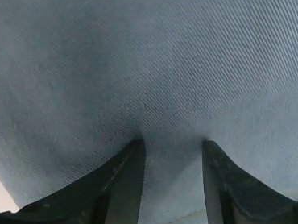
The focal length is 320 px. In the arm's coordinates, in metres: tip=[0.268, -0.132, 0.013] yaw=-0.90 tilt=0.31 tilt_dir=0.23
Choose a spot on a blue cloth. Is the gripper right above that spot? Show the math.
Blue cloth: pixel (206, 18)
Going straight down, the gripper lands at: (171, 144)
Gap right in the image ≈ 0.015 m
Gap up in the image ≈ 0.059 m
Image right, in the arm's axes = (cos(yaw), sin(yaw)) = (cos(-0.90), sin(-0.90)) = (0.622, -0.783)
Image up, in the arm's axes = (-sin(yaw), cos(yaw)) = (0.783, 0.622)
Move = gap right * image right + gap up * image up = 0.015 * (0.622, -0.783) + 0.059 * (0.783, 0.622) = (0.056, 0.025) m
Goal = tip + move = (0.268, -0.132) + (0.056, 0.025) = (0.324, -0.107) m
Length of the move = sqrt(0.056^2 + 0.025^2) = 0.061 m
Lined up (within 0.02 m)? 0.061 >= 0.02, so no
